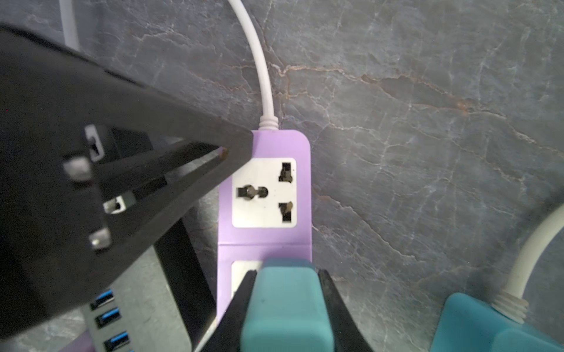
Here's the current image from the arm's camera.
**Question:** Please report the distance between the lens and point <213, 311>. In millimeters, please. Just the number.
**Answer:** 126

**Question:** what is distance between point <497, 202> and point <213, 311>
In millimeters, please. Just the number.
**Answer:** 195

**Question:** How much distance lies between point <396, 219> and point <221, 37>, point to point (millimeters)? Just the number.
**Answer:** 170

